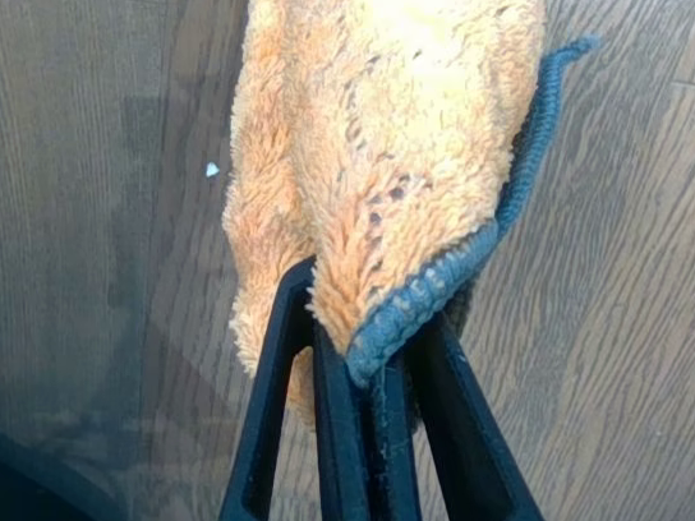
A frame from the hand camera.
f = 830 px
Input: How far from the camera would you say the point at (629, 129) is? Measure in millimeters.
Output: 440 mm
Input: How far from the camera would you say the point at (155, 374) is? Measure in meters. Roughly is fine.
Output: 0.50 m
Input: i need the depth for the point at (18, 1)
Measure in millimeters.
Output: 407 mm
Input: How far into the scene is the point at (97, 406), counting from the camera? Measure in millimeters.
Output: 513 mm
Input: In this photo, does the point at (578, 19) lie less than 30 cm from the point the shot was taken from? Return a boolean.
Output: false
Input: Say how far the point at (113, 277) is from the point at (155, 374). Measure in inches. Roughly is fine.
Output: 3 in
